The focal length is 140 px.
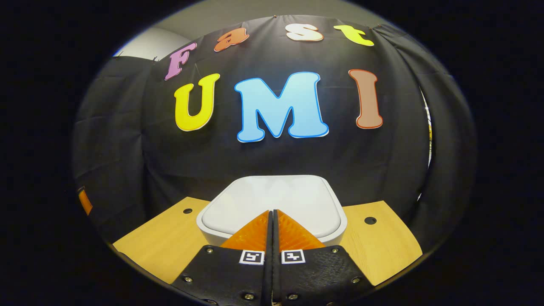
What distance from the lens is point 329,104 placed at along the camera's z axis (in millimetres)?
445

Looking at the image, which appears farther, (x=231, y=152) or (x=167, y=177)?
(x=167, y=177)

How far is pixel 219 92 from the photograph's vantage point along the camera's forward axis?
50.4 cm

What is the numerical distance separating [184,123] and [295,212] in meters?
0.678

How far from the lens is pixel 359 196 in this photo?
54.6 centimetres

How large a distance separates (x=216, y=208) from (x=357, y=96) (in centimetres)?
60.4

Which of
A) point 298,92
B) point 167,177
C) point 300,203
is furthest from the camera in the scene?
point 167,177

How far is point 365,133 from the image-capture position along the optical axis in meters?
0.464

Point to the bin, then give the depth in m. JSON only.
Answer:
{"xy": [272, 198], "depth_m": 0.209}

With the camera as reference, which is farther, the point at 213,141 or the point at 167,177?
the point at 167,177

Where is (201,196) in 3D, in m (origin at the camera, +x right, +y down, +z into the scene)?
(-0.431, 0.265, 0.693)

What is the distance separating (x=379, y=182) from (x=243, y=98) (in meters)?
0.757

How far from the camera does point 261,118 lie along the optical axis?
491mm

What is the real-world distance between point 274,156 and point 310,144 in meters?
0.152

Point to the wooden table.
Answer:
[157, 238]

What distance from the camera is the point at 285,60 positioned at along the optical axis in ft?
1.398

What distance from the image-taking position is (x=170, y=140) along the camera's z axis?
2.005 feet

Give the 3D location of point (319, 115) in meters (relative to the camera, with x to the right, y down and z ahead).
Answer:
(0.167, -0.171, 0.452)

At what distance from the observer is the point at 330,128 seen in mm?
472
